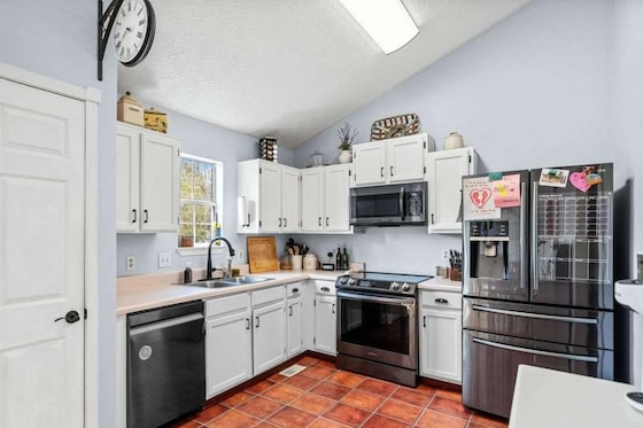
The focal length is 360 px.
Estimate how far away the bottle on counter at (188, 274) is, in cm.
333.4
